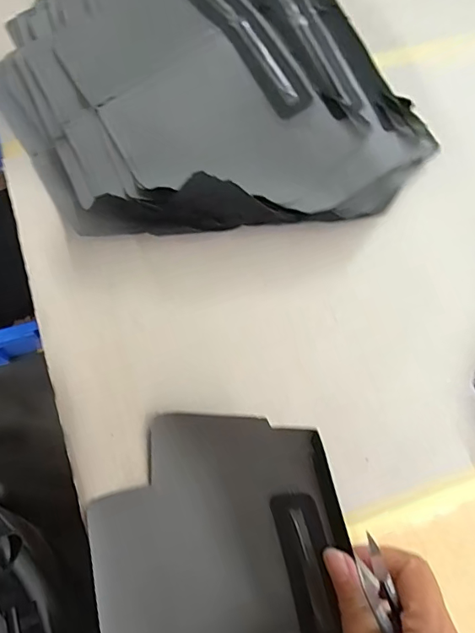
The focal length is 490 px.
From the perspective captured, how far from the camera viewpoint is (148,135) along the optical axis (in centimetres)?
37.6

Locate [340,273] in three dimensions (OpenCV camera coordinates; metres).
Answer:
(0.077, -0.034, 0.383)

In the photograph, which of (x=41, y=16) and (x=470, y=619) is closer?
(x=470, y=619)

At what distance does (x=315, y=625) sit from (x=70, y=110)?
0.397 metres

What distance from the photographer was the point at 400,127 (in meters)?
0.383

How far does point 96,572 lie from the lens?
0.310 m

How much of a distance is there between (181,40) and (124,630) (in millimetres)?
424

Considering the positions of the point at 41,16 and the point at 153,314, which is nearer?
the point at 153,314

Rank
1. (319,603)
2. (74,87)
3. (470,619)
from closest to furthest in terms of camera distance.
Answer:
(319,603)
(470,619)
(74,87)

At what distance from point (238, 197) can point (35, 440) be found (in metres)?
0.297

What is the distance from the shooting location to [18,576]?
33.7cm

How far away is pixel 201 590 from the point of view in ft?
1.039

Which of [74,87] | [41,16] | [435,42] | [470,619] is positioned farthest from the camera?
[435,42]

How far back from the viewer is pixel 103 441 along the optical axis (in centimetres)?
33.6

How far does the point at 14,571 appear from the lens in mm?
337

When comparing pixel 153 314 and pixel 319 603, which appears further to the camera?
pixel 153 314

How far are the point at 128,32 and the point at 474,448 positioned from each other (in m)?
0.428

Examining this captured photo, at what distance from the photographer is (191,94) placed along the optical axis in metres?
0.377

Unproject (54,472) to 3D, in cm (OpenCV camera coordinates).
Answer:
(-17.1, 14.4, 44.8)

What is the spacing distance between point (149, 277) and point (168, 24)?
0.712ft

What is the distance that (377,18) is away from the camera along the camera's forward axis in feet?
1.578

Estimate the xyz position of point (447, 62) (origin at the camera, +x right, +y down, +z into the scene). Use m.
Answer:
(0.193, -0.236, 0.466)

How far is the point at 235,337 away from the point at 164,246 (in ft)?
0.302
